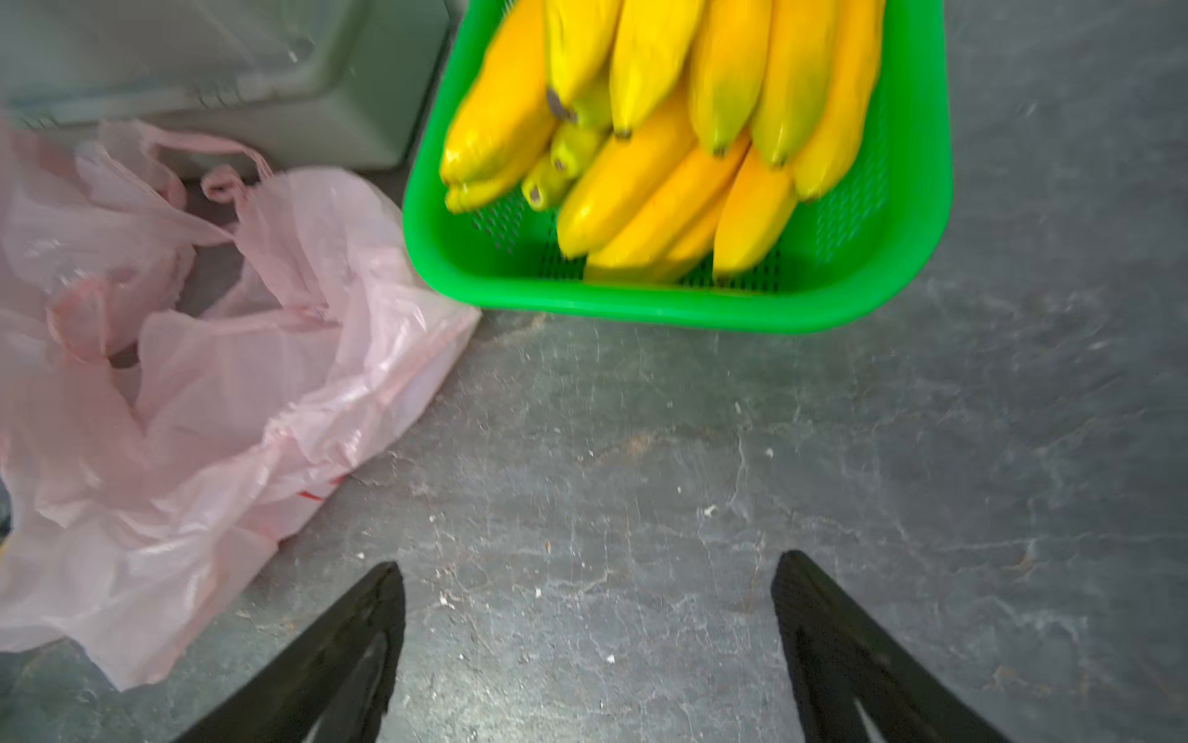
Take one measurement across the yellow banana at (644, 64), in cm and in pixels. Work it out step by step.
Actual size ≈ 2.9 cm
Edge pixels: (612, 57), (680, 72)
Size in the image = √((680 - 612)² + (72 - 57)²) = 70 px
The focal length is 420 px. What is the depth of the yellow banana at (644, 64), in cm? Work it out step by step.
Distance from the camera = focal length × actual size / size in the image = 420 × 2.9 / 70 = 17.4 cm
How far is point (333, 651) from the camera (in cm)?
7.1
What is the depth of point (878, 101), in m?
0.212
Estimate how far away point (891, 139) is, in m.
0.196
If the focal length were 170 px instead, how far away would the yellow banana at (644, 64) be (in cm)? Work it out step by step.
Distance from the camera = focal length × actual size / size in the image = 170 × 2.9 / 70 = 7.0 cm
